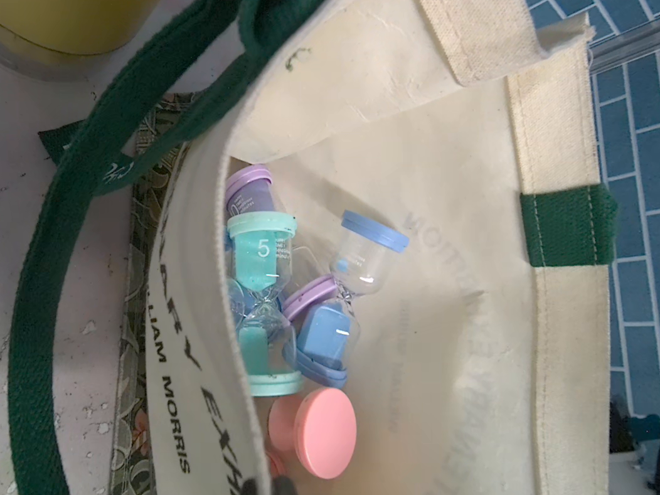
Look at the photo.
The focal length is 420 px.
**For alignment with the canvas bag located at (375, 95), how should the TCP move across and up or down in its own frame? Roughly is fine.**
right 5 cm and up 5 cm

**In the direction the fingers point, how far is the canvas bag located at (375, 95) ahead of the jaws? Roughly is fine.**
14 cm

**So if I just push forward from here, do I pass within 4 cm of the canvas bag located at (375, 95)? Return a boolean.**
false

